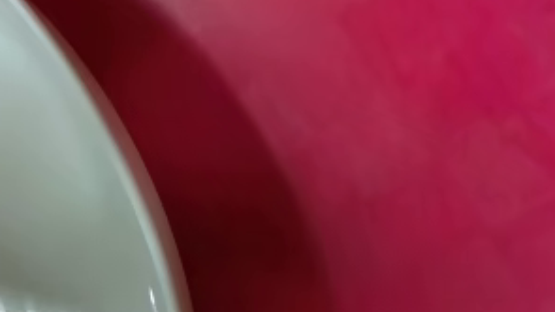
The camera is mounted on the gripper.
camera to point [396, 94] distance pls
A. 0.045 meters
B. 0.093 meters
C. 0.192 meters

B.

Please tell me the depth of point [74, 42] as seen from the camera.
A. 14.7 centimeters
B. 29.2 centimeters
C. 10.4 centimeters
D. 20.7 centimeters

C.

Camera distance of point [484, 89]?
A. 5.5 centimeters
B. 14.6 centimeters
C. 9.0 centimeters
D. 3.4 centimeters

C.

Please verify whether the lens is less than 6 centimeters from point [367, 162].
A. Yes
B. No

B.

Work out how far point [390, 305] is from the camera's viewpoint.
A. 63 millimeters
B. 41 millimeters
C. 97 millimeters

C.

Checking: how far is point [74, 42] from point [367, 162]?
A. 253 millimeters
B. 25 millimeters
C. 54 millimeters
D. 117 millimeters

C.

